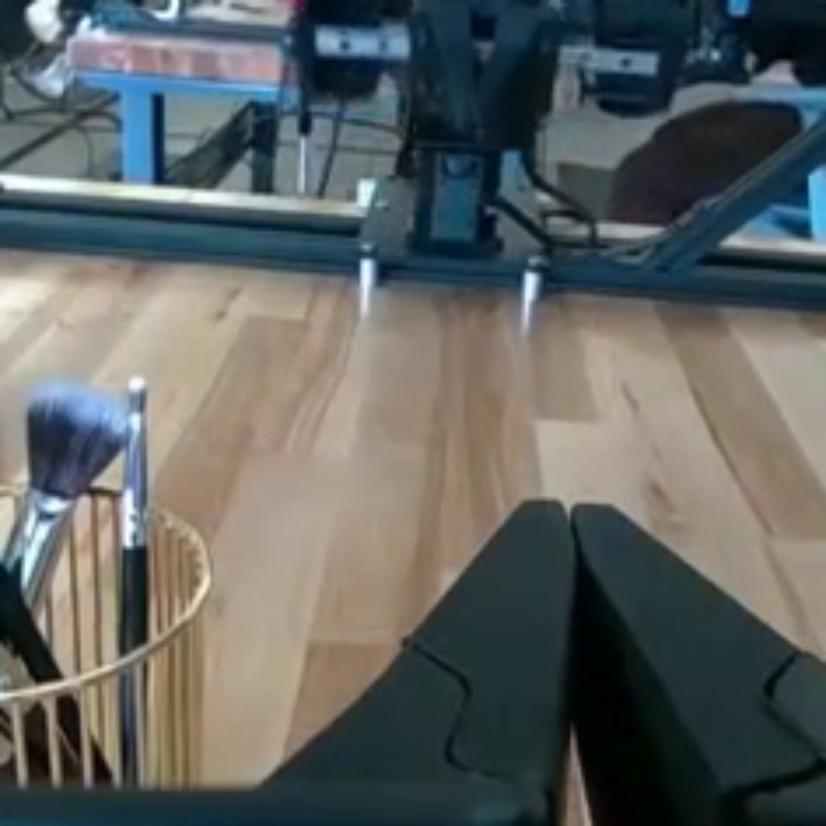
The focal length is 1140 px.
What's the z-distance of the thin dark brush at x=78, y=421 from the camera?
Roughly 25.0 centimetres.
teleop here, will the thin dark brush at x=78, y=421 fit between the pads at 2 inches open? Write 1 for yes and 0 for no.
1
